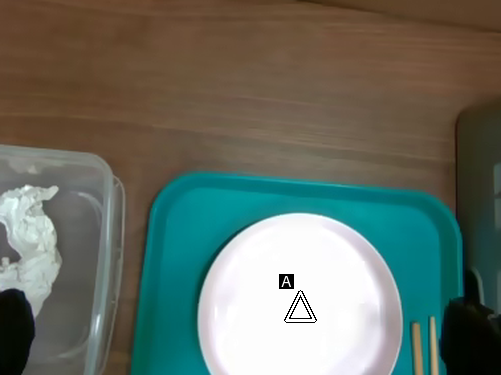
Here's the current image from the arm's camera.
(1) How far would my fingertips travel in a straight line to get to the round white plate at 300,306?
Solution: around 32.9 cm
